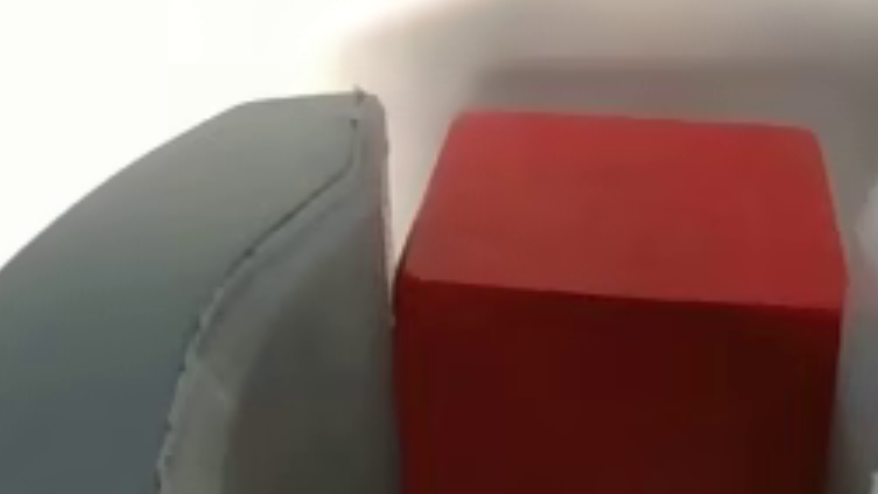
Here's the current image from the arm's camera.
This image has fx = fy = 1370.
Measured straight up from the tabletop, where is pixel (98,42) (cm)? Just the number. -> 0.0
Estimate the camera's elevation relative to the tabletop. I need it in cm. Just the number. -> 17.3
